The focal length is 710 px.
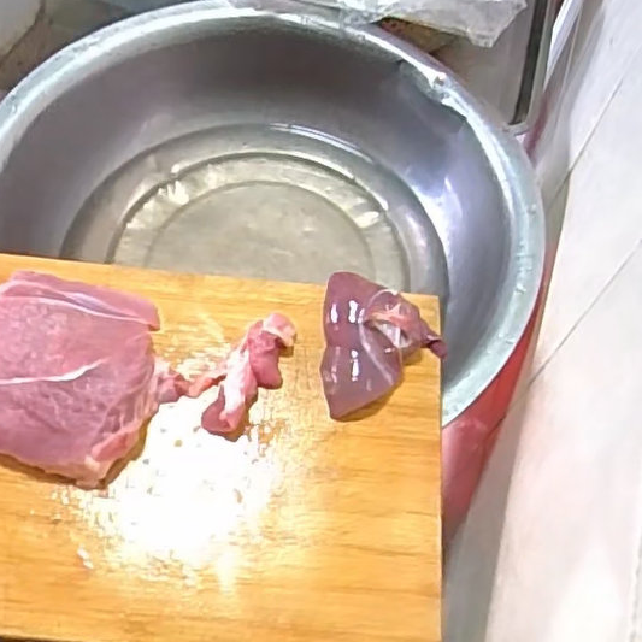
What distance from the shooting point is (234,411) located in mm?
412

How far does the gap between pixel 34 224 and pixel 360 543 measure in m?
0.411

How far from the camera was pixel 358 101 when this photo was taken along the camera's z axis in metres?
0.667

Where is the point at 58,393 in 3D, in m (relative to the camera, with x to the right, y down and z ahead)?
(-0.143, 0.039, 0.387)

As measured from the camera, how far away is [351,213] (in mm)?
667

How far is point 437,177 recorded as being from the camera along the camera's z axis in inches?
25.52

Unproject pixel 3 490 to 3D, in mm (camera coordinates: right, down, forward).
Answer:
(-179, 95, 402)

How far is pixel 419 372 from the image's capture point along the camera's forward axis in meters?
0.451

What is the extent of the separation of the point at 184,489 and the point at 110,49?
40.0 centimetres

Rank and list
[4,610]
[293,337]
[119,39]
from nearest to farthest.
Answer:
[4,610] < [293,337] < [119,39]

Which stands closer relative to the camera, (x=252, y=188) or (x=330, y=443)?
(x=330, y=443)

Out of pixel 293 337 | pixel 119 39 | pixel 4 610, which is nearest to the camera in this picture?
pixel 4 610

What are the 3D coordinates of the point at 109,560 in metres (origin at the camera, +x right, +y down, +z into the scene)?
(-0.114, 0.129, 0.386)

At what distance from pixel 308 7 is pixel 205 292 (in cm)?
31.5

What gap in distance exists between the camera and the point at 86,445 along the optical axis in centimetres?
38.6

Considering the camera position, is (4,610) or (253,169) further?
(253,169)

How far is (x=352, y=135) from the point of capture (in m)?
0.685

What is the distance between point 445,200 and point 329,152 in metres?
0.130

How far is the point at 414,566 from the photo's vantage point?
394 millimetres

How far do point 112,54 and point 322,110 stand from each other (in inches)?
7.86

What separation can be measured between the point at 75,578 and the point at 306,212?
1.296 feet

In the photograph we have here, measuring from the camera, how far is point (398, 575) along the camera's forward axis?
39.2cm
